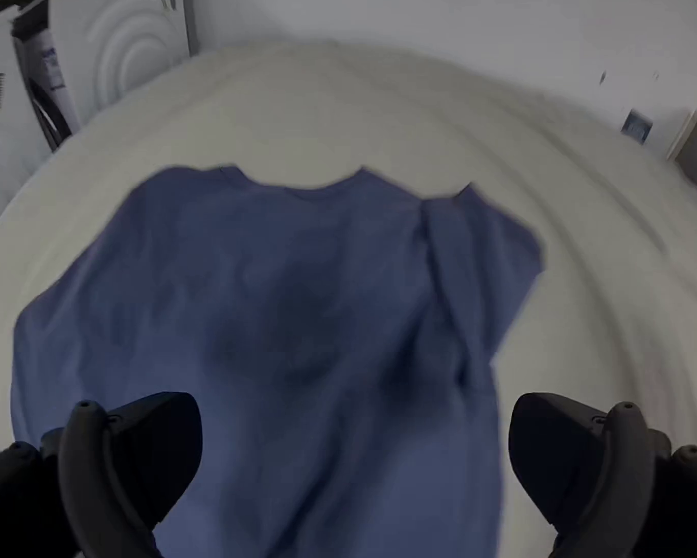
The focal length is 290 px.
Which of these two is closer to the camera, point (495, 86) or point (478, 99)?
point (478, 99)

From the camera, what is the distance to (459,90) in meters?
0.463

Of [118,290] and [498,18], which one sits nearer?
[118,290]

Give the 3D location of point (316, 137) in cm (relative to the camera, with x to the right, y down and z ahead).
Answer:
(-3.9, -16.5, 31.4)

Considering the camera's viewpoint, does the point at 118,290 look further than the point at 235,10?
No

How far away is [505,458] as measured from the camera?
6.34 inches

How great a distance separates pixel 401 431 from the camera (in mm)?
164

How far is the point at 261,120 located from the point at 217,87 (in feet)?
0.536

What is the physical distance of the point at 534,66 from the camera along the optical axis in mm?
711

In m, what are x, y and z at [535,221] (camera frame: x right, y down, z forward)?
(0.213, -0.062, 0.284)

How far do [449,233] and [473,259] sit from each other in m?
0.032

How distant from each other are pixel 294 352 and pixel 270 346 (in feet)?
0.049

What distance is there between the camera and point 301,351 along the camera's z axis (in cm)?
17.5

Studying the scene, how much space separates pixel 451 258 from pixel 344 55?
54.9 centimetres

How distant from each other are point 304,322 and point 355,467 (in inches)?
3.79

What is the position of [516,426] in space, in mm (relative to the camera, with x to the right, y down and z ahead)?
(54, 49, 77)

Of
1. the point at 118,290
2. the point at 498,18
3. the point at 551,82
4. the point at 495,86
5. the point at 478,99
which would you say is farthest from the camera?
the point at 551,82

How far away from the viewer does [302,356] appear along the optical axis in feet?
0.569

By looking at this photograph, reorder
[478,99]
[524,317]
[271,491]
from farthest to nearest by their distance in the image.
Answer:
1. [478,99]
2. [524,317]
3. [271,491]

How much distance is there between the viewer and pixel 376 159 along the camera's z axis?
0.992ft

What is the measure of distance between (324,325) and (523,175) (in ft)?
1.082

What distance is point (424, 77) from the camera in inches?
18.84

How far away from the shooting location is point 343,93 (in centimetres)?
38.8
